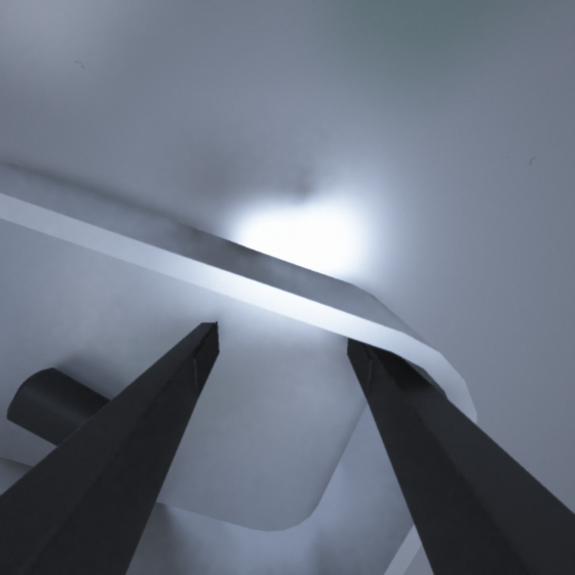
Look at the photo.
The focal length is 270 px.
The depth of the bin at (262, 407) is 15.4 centimeters.
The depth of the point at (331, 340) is 14.4 centimeters.
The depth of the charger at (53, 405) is 13.3 centimeters.
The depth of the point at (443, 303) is 14.1 centimeters.
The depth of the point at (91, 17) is 11.5 centimeters.
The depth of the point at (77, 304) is 14.1 centimeters.
